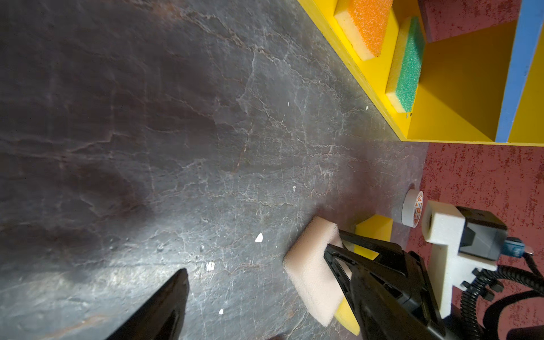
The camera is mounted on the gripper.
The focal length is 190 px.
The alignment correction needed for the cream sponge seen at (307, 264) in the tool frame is 4.1 cm right and 8.4 cm down.
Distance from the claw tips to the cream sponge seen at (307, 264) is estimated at 11.9 cm.
